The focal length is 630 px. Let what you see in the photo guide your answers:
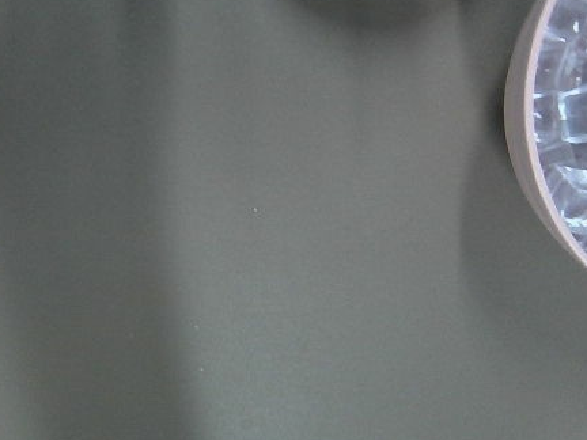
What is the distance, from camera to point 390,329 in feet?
1.174

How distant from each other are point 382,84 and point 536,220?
11.4cm

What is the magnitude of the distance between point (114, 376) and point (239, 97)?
17.1 centimetres

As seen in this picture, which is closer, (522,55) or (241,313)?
(522,55)

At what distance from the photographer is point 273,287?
0.350m

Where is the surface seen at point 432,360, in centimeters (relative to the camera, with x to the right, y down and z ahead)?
(7.8, 7.9, 36.2)

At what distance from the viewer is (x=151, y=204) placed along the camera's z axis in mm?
340

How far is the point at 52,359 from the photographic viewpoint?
1.132 ft

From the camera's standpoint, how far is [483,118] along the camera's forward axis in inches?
13.71

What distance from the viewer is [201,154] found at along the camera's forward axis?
339 millimetres

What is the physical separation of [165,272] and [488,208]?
18.2 centimetres

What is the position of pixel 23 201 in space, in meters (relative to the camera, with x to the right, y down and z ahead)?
(-0.148, -0.010, 0.334)

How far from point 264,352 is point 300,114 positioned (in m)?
0.134

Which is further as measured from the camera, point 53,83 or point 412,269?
point 412,269

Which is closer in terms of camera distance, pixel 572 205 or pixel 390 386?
pixel 572 205

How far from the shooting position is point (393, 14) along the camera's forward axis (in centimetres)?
33.9

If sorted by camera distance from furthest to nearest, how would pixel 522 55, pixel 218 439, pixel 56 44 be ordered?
pixel 218 439 > pixel 56 44 > pixel 522 55

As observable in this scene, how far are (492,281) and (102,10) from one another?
0.259 m

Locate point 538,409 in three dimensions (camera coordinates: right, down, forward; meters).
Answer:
(0.139, 0.108, 0.369)

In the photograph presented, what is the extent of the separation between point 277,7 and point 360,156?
0.300 ft

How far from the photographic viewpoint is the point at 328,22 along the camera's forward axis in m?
0.337

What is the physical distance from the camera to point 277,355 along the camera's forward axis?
1.163ft

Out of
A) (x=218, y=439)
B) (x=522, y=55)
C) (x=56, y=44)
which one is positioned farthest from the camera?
(x=218, y=439)
